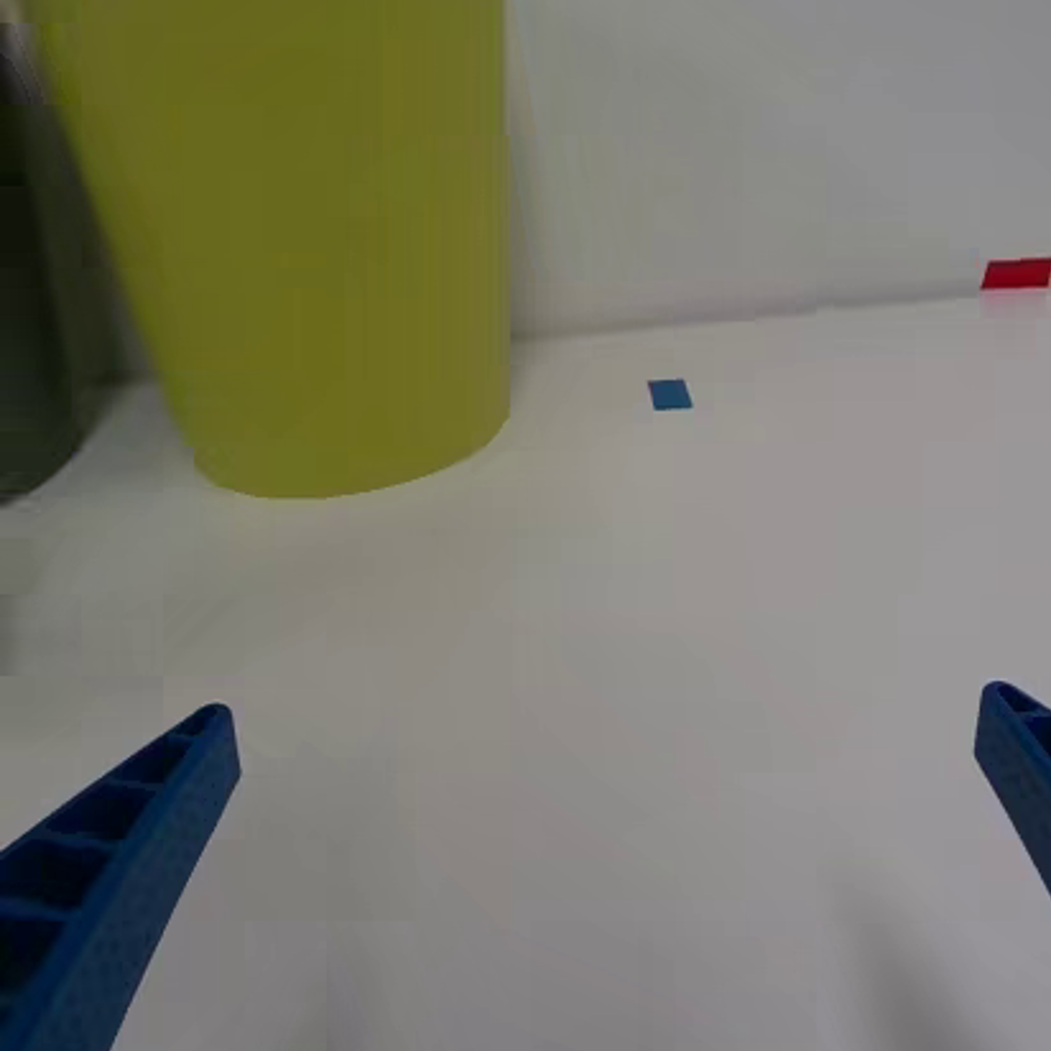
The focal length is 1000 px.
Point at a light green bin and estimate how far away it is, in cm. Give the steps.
Location: (284, 195)
Opposite edges: (94, 209), (507, 191)
Size in pixels = √((507 - 94)² + (209 - 191)²) = 413 px
Physical size ≈ 16.7 cm
Distance from the camera = focal length · physical size / size in pixels = 1000 · 16.7 / 413 = 40.4 cm
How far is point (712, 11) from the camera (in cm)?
52.7
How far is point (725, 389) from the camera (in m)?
0.512
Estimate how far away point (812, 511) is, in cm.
39.9
